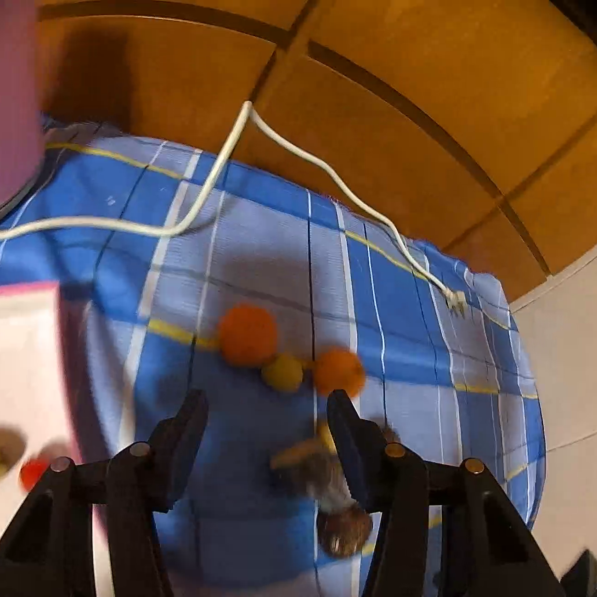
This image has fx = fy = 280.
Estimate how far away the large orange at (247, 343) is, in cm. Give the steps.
Actual size ≈ 3.9 cm
Opposite edges: (247, 303), (247, 367)
Apparent size = 367 - 303 = 64 px
Distance = focal length × actual size / apparent size = 280 × 3.9 / 64 = 17.1 cm
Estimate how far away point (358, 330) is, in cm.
24.6
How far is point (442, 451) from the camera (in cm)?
23.7
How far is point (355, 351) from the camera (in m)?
0.235
